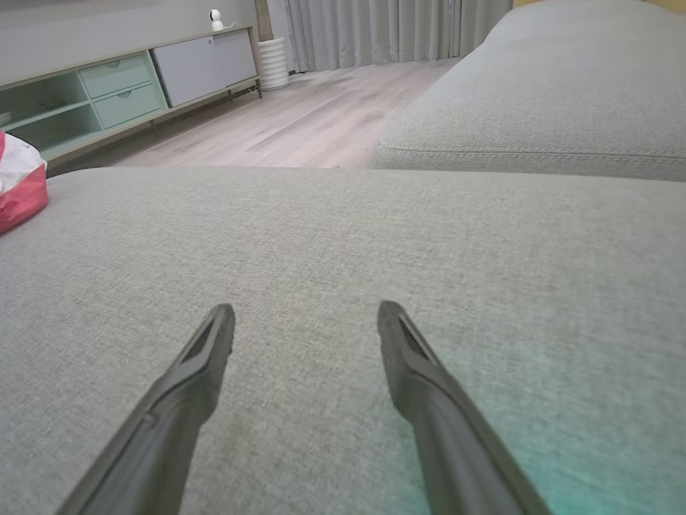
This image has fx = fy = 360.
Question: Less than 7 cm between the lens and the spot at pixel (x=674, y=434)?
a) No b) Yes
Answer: a

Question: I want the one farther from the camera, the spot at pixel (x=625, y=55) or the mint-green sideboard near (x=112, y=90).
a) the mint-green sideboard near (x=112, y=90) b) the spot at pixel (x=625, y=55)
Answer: a

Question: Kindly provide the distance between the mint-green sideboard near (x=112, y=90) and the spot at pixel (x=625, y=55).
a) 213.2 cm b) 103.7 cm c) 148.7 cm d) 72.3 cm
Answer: a

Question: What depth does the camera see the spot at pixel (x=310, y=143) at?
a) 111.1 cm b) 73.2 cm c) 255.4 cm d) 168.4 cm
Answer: d

